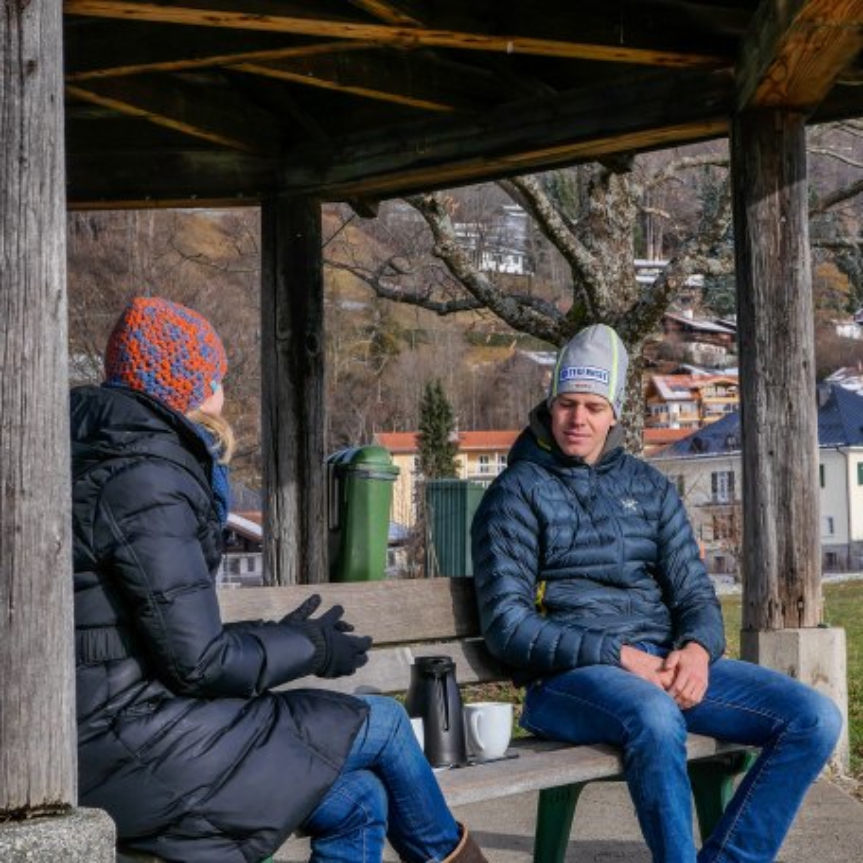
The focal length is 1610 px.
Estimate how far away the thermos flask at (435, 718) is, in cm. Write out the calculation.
Edges: (429, 655), (439, 768)
Physical size ≈ 28.3 cm
Size in pixels = √((439 - 429)² + (768 - 655)²) = 113 px
Distance from the camera = focal length × physical size / size in pixels = 1610 × 28.3 / 113 = 403.2 cm
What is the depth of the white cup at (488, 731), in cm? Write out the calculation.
Edges: (488, 701), (488, 761)
Physical size ≈ 15.3 cm
Size in pixels = 761 - 701 = 60 px
Distance from the camera = focal length × physical size / size in pixels = 1610 × 15.3 / 60 = 410.6 cm
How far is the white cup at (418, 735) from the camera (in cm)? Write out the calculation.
Edges: (413, 717), (423, 751)
Physical size ≈ 8.8 cm
Size in pixels = √((423 - 413)² + (751 - 717)²) = 35 px
Distance from the camera = focal length × physical size / size in pixels = 1610 × 8.8 / 35 = 404.8 cm
